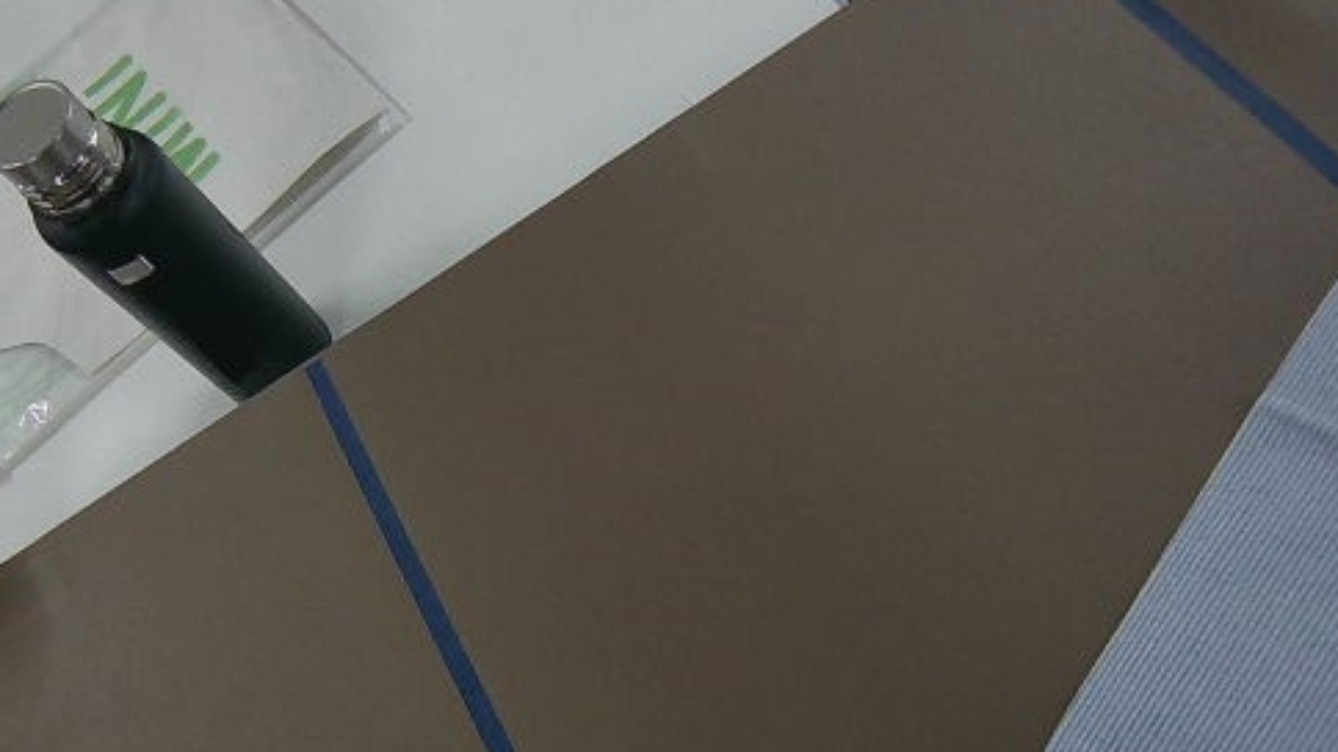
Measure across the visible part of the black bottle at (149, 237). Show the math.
Actual span ≈ 6.6 cm
Endpoints: (101, 286), (197, 190)
Span in the image = √((197 − 101)² + (286 − 190)²) = 136 px
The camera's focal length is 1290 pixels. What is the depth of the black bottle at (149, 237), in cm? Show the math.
Distance = focal length × actual span ÷ span in the image = 1290 × 6.6 ÷ 136 = 62.6 cm
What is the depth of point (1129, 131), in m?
0.538
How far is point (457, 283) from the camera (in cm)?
61.8
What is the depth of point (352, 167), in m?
0.815
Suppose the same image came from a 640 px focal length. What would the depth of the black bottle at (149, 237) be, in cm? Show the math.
Distance = focal length × actual span ÷ span in the image = 640 × 6.6 ÷ 136 = 31.1 cm
